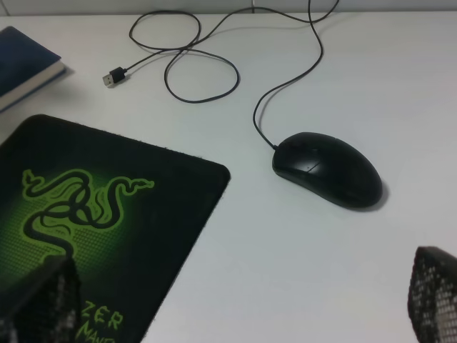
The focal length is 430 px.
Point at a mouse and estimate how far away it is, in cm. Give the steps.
Position in the image: (316, 161)
Opposite edges: (281, 143), (381, 194)
Apparent size = sqrt((381 - 281)^2 + (194 - 143)^2) = 112 px
Physical size: about 11.1 cm
Depth = focal length * physical size / apparent size = 430 * 11.1 / 112 = 42.6 cm
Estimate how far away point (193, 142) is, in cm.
49.5
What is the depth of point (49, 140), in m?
0.52
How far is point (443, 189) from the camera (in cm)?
42.9
